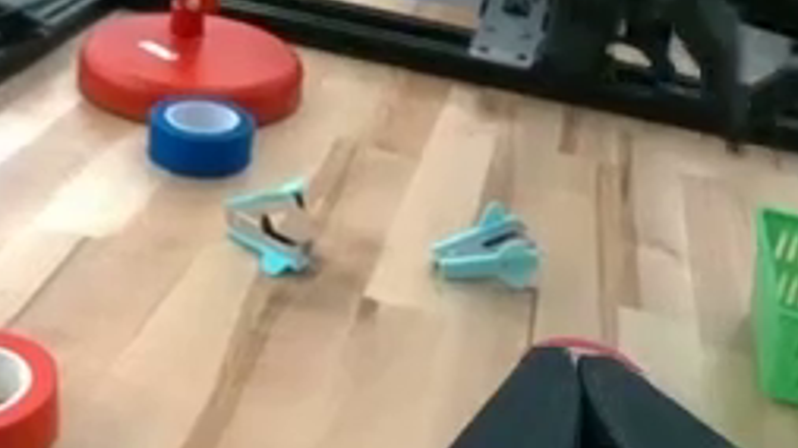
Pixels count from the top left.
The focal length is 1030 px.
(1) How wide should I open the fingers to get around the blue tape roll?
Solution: Approx. 6.0 centimeters
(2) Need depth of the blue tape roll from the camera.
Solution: Approx. 61.3 centimeters
